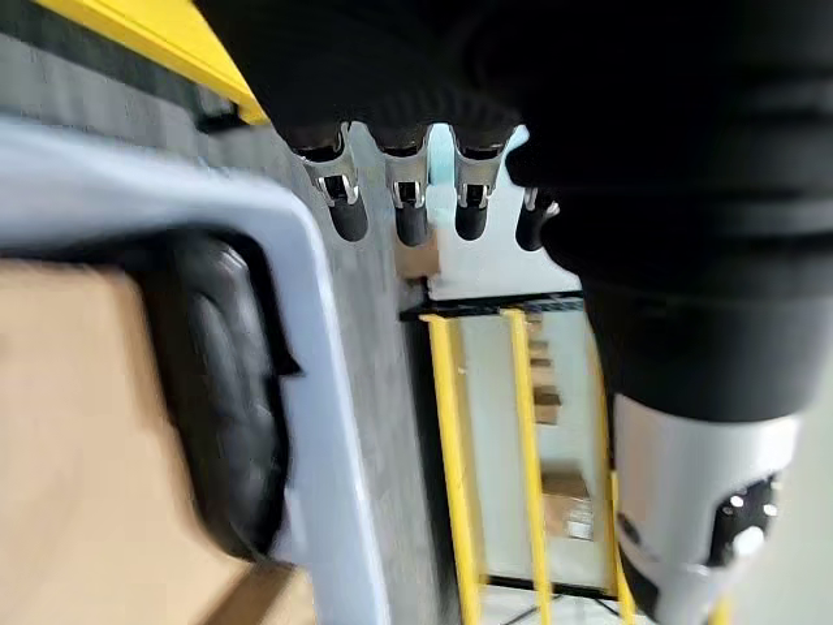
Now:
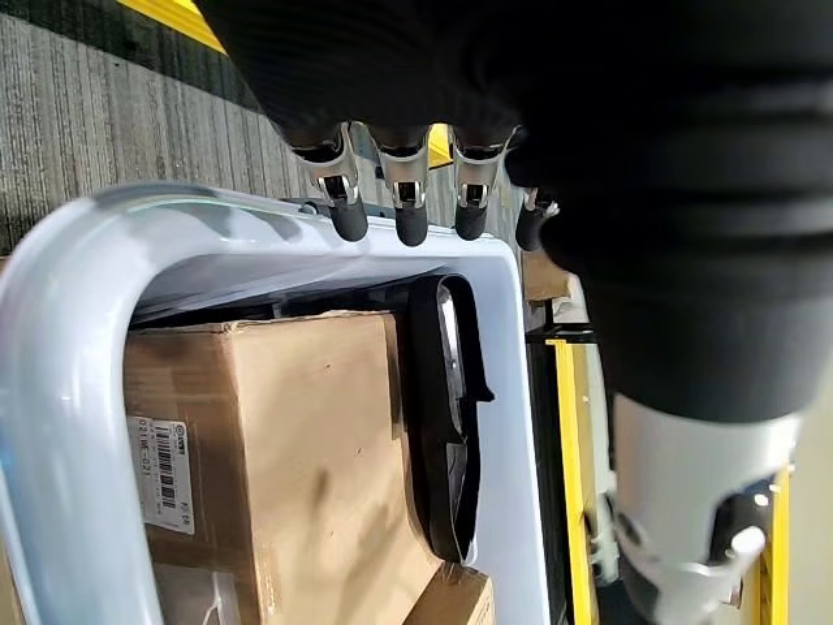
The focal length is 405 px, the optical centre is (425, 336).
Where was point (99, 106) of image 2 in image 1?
out of view
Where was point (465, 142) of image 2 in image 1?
on the gripper
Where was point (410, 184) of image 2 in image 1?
on the gripper
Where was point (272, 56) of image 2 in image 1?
on the gripper
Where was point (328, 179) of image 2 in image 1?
on the gripper
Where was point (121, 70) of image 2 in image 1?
out of view
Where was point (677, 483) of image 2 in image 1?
on the gripper
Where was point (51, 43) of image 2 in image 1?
out of view
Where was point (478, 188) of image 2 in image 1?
on the gripper
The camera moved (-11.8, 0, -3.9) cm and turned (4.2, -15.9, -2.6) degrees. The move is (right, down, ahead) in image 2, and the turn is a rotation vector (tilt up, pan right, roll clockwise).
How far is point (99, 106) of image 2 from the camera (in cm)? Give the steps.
In image 1: out of view, so can't triangulate
Depth ≈ 47.3 cm
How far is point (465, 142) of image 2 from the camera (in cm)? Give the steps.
In image 1: it moves with the camera, so can't triangulate
Depth ≈ 13.4 cm
